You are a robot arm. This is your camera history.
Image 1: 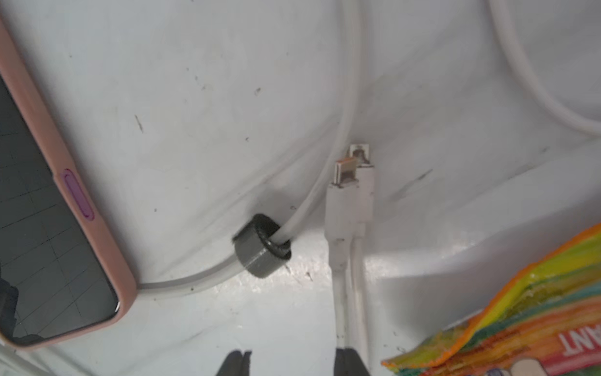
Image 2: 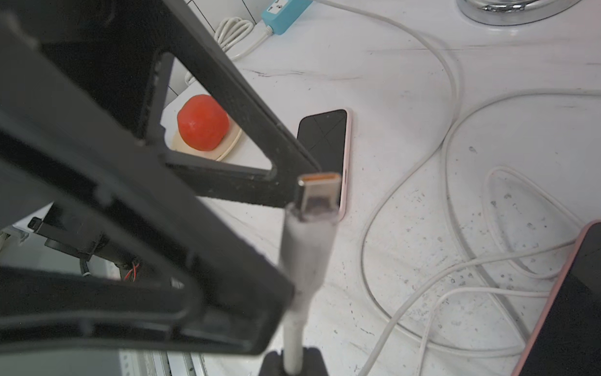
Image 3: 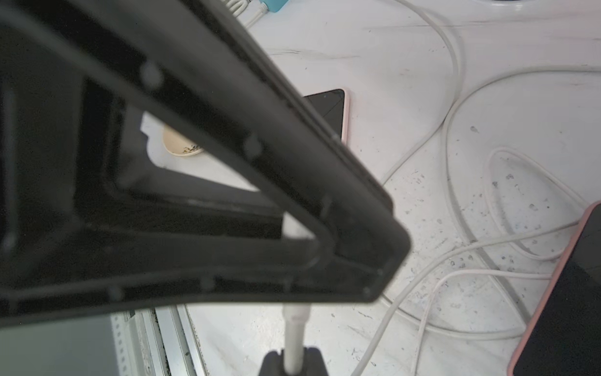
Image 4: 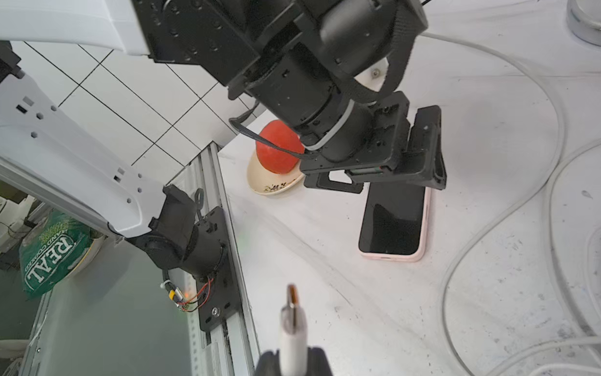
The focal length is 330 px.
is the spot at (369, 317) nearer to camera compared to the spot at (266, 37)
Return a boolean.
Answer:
False
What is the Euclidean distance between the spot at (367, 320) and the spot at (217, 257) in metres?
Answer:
It's about 0.257 m.
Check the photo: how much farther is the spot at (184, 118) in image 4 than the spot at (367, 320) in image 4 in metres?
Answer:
I'd say 0.366 m.
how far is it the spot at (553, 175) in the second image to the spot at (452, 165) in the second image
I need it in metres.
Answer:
~0.085 m
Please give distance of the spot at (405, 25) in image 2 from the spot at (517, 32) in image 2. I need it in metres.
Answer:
It comes to 0.144 m.
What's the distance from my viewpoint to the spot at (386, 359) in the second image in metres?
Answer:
Somewhere near 0.295 m.
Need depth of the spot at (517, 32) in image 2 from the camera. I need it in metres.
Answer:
The spot at (517, 32) in image 2 sits about 0.392 m away.
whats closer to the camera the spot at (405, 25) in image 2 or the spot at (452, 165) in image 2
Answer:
The spot at (452, 165) in image 2 is the nearer one.
